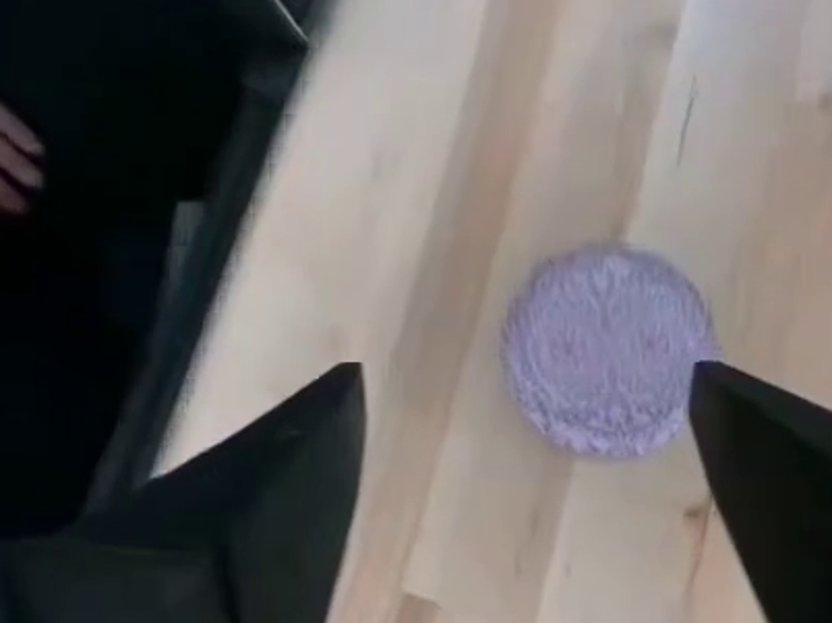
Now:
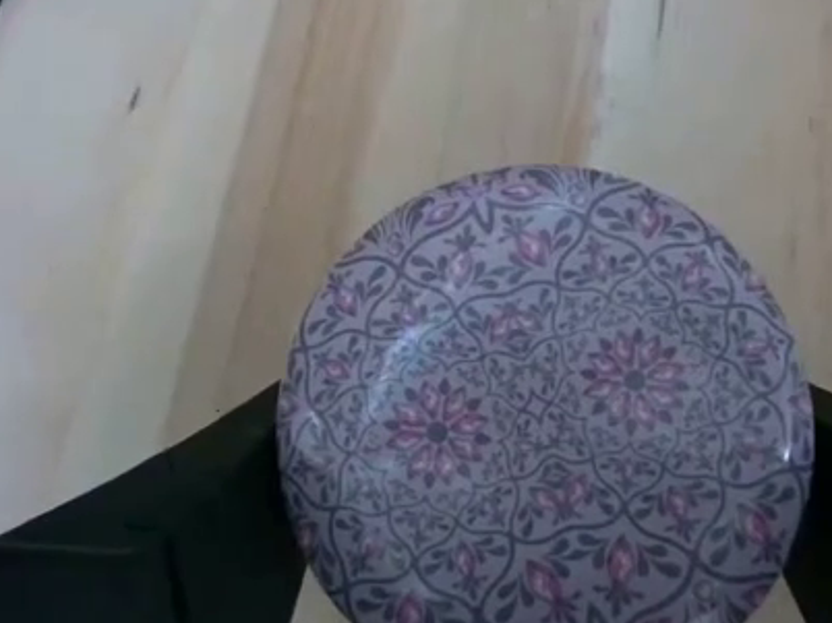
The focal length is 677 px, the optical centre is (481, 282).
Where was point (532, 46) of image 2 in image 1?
[605, 159]
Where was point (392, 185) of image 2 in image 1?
[521, 231]
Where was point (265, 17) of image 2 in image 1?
[453, 122]
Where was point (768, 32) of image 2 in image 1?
[738, 165]
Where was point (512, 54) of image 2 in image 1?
[593, 162]
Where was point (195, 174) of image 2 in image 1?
[411, 212]
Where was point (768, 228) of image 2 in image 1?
[720, 277]
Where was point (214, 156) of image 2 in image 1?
[422, 203]
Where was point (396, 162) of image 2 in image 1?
[524, 218]
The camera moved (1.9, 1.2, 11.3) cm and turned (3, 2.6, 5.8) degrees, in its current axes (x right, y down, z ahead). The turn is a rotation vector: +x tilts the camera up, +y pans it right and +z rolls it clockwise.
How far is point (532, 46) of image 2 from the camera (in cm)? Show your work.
In image 1: (605, 159)
Lens distortion: small
Without the rotation = (605, 159) rotated by (-3, -2.6, -5.8) degrees = (562, 186)
Disparity in y = 186 - 46 = 140 px
Pixels from centre = 186 - 282 = -96 px
Depth = (focal length * move down - pixels from centre * move ahead) / disparity = (677 * 1.2 - (-96) * 11.3) / 140 = (812.4 - (-1084.8)) / 140 = 1897.2 / 140 = 13.6 cm
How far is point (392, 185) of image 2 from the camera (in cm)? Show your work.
In image 1: (521, 231)
Lens distortion: small
Without the rotation = (521, 231) rotated by (-3, -2.6, -5.8) degrees = (487, 264)
Disparity in x = 487 - 392 = 95 px
Pixels from centre = 487 - 481 = 6 px
Depth = (focal length * move right - pixels from centre * move ahead) / disparity = (677 * 1.9 - 6 * 11.3) / 95 = (1286.3 - 67.8) / 95 = 1218.5 / 95 = 12.8 cm
